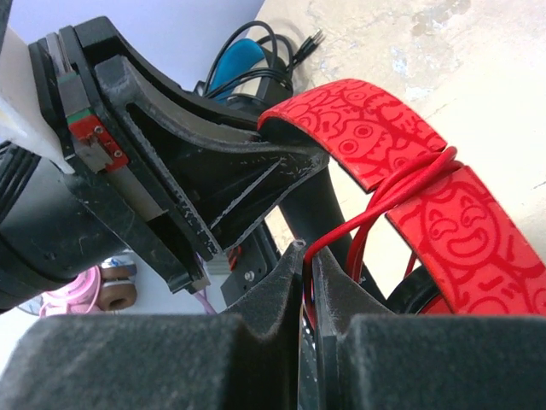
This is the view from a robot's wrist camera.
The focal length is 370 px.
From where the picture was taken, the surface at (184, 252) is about 16.6 cm away.
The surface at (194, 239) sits 16.7 cm from the camera.
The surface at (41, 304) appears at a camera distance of 78.1 cm.
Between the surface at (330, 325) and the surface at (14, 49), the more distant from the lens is the surface at (14, 49).
